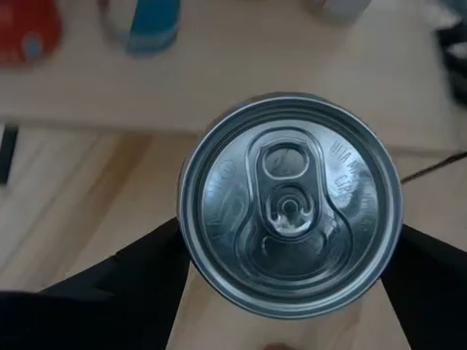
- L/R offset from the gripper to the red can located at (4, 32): Left 0.143 meters.
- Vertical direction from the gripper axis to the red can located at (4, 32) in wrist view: Up.
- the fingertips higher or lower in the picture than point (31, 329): Higher.
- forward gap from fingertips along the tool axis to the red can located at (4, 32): 0.085 meters.
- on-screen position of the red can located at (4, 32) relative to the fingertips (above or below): Above.
